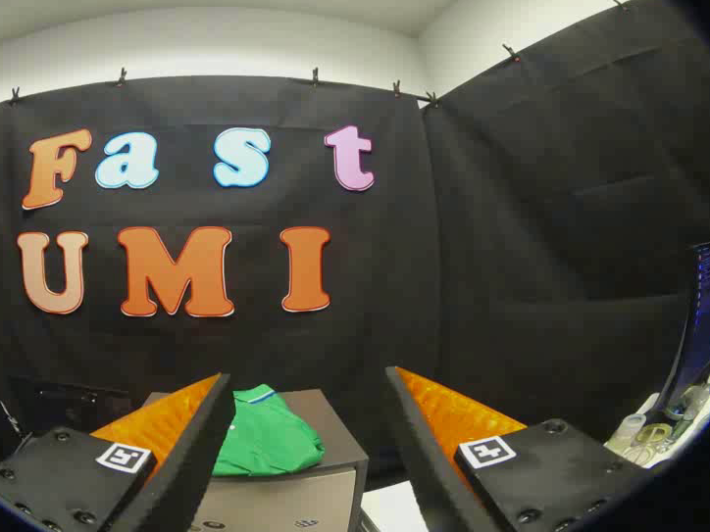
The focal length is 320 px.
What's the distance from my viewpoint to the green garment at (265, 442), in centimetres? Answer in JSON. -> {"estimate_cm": 42.8}
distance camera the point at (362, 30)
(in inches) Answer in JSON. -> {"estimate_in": 57.2}
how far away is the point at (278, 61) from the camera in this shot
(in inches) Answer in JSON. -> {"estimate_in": 47.9}
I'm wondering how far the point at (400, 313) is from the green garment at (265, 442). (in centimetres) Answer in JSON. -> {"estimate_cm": 91.2}
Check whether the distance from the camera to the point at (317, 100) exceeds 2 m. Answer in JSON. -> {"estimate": false}
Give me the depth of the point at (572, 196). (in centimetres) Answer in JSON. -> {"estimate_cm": 84.7}
